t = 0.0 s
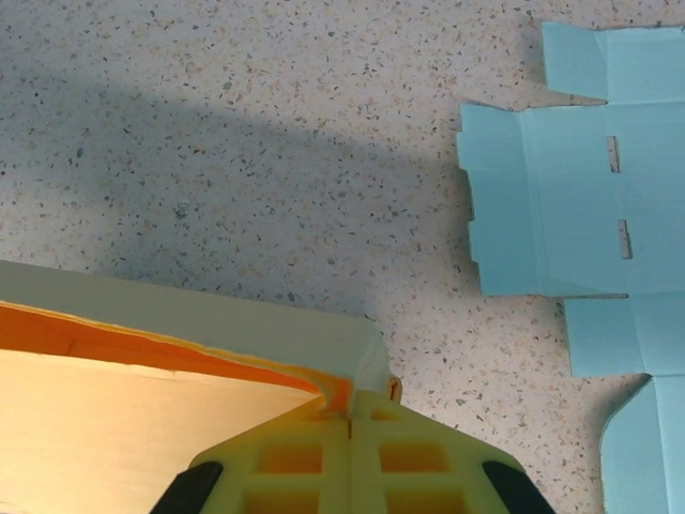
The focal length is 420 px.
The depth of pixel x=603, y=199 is 21.3 cm.
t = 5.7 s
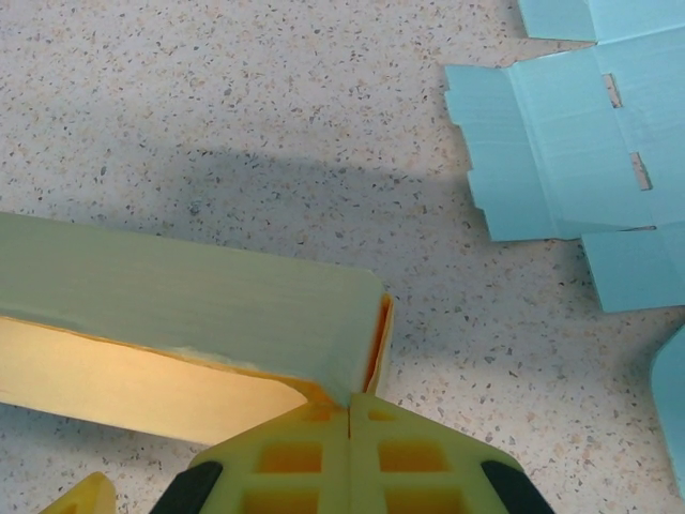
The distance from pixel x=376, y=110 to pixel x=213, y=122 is 9.3 cm.
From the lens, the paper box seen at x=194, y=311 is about 9.1 cm away.
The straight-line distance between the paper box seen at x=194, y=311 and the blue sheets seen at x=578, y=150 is 19.9 cm.
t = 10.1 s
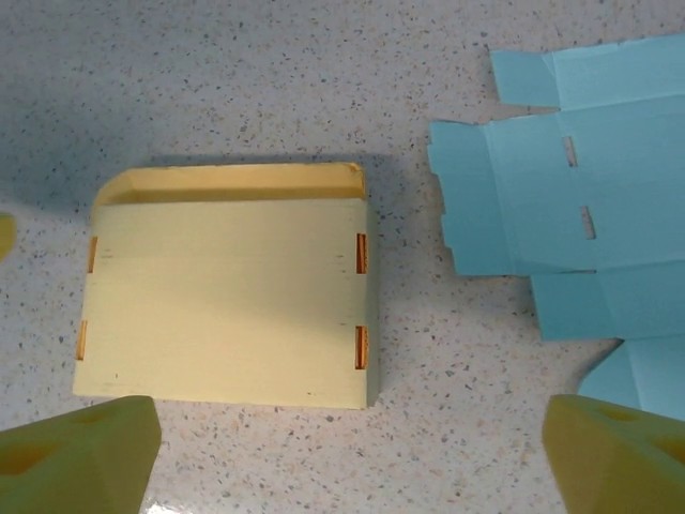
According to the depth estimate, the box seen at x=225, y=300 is 21.2 cm from the camera.
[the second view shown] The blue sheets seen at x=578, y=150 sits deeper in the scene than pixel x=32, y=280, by 11.0 cm.
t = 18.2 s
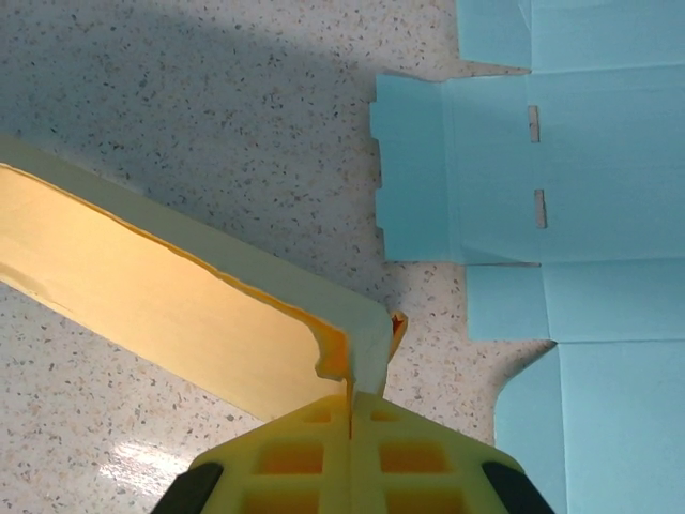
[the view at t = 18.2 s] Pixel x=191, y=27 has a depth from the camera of 23.8 cm.
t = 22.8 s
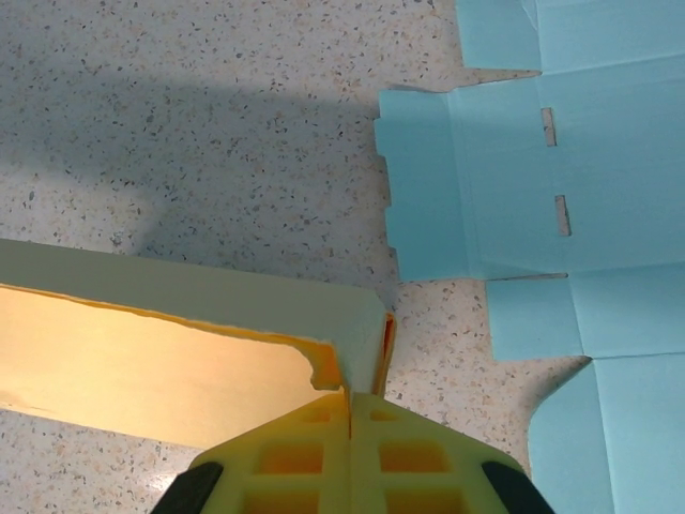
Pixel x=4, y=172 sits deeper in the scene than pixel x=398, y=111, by 4.5 cm.
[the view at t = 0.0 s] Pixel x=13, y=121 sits 22.2 cm from the camera.
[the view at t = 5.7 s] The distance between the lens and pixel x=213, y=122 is 23.9 cm.
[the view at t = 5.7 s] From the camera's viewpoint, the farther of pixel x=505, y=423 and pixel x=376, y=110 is pixel x=376, y=110.
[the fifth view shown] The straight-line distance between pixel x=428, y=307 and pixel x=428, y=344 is 1.8 cm.
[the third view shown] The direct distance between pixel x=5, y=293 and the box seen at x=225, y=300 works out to 17.5 cm.
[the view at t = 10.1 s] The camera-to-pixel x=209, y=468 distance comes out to 23.4 cm.
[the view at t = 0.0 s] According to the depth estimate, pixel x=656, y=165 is 21.5 cm from the camera.
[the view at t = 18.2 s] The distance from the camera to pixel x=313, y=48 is 23.1 cm.
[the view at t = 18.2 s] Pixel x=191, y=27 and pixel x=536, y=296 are 23.9 cm apart.
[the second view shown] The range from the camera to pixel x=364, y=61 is 23.4 cm.
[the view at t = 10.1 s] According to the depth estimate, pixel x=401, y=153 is 26.3 cm from the camera.
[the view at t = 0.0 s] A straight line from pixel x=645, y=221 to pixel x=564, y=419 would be 10.9 cm long.
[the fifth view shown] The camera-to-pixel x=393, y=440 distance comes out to 7.1 cm.
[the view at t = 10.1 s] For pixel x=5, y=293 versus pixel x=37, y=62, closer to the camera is pixel x=5, y=293.
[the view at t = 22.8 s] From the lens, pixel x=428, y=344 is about 20.5 cm away.
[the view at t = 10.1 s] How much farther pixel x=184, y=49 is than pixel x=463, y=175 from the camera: 5.7 cm.
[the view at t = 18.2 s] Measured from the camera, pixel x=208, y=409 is 21.9 cm away.
